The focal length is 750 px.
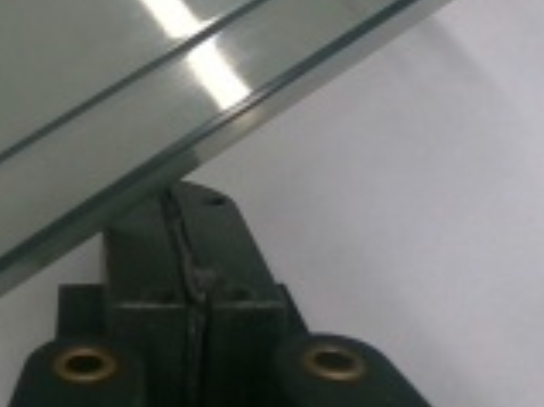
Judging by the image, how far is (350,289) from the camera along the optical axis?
123mm

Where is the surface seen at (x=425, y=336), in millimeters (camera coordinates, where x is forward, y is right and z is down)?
(125, 23, 21)

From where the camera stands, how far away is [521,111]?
0.147 metres

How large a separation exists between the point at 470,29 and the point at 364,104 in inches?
1.15

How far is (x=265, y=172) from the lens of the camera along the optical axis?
0.125 metres

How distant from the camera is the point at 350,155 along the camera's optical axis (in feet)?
0.433

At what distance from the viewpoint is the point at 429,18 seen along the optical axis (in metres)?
0.148

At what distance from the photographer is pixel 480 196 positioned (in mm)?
138

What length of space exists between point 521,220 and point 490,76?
0.091 feet

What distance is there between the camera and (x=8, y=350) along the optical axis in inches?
3.65

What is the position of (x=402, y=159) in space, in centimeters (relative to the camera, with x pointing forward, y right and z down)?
(13.5, 2.1, -0.8)

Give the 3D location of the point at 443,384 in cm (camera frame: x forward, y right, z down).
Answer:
(12.3, 2.5, 2.8)

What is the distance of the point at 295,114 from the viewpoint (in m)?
0.131

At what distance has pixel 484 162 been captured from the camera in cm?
14.0

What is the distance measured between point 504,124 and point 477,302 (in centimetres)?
3.4
